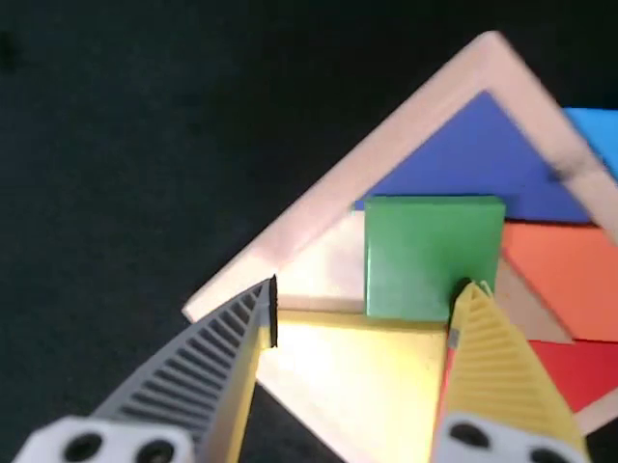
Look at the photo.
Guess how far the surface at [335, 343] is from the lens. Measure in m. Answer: Maybe 0.138 m.
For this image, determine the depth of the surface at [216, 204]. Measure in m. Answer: The depth is 0.130 m.
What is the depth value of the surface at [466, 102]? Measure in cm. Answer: It's roughly 11.2 cm from the lens.
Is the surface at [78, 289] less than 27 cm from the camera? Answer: yes
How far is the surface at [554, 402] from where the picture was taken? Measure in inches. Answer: Close to 3.2 in.
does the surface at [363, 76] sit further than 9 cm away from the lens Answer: yes
